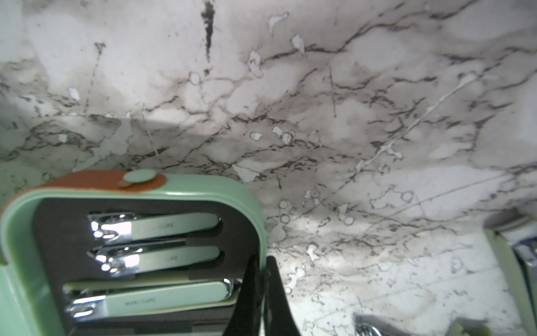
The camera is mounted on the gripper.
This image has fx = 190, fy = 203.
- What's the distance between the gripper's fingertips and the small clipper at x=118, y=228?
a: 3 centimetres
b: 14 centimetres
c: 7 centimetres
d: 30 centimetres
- c: 7 centimetres
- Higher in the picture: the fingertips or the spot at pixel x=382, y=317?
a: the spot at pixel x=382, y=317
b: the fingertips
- b: the fingertips
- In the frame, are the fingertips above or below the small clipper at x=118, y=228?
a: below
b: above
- a: below
